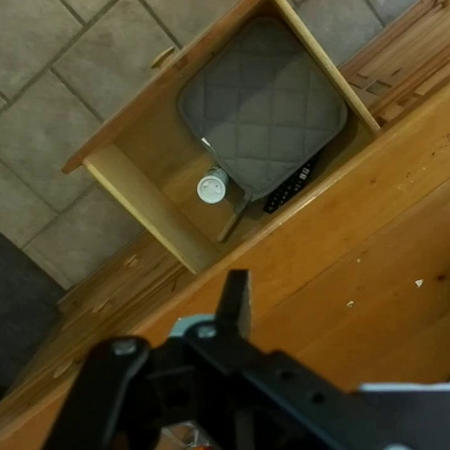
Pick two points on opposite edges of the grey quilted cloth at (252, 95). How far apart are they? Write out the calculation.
Real size ≈ 20.2 cm
Edge pixels: (218, 54), (306, 160)
Size in the image = sqrt((306 - 218)^2 + (160 - 54)^2) = 138 px
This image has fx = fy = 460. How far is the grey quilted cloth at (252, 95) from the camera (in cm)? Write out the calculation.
Distance = focal length * real size / size in the image = 460 * 20.2 / 138 = 67.3 cm
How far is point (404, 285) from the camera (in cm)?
55.7
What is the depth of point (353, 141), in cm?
73.4
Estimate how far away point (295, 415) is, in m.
0.081
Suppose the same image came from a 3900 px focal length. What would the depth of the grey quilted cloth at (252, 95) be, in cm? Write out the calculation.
Distance = focal length * real size / size in the image = 3900 * 20.2 / 138 = 570.9 cm
